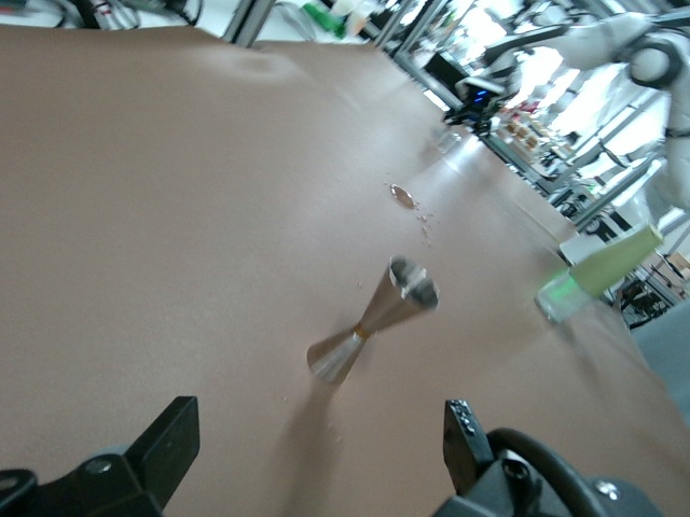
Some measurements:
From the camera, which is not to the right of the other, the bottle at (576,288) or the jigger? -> The jigger
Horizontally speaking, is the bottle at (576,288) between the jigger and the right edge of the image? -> Yes
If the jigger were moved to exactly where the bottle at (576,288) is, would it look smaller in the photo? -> Yes
